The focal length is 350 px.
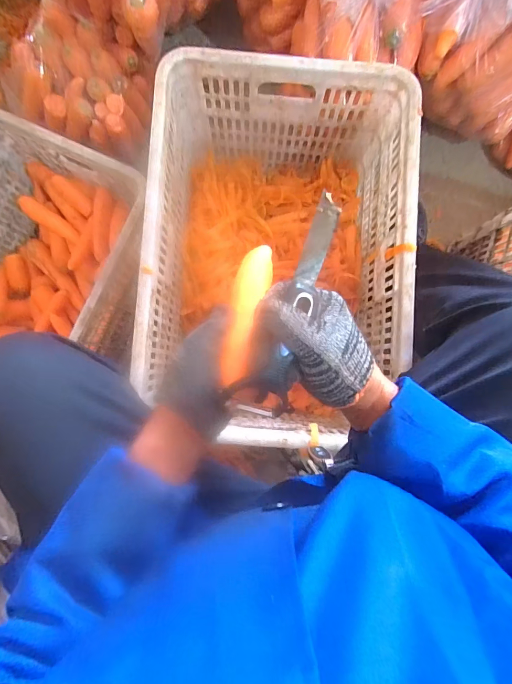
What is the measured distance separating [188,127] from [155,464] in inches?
25.33

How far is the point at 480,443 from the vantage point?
0.304 meters

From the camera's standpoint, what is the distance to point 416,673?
0.143 m

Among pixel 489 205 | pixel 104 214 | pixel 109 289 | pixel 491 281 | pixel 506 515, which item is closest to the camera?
pixel 506 515

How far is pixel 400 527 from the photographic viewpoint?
8.62 inches

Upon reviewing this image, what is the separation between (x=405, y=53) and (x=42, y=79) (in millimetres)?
684

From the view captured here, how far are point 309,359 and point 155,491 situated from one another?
0.175 m

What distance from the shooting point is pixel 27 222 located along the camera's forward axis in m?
0.800

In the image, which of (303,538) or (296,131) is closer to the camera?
(303,538)

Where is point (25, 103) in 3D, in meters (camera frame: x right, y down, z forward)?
(-0.466, -0.481, 0.697)

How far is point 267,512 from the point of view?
268 millimetres

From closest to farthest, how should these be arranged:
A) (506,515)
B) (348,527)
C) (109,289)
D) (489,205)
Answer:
(348,527), (506,515), (109,289), (489,205)

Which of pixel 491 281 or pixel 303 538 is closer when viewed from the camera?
pixel 303 538

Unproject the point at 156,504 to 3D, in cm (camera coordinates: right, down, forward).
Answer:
(-8.5, 13.8, 29.3)

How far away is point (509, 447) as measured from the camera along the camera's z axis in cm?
30.6

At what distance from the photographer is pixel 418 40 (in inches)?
24.36

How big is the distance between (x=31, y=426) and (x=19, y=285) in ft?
1.832

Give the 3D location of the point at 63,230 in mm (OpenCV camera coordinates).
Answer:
(-405, -235, 727)

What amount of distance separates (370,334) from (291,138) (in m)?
0.441

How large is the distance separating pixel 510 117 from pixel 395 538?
97.1cm

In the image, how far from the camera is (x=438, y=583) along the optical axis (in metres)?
0.184

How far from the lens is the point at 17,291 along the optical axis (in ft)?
2.559

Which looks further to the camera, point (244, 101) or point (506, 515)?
point (244, 101)
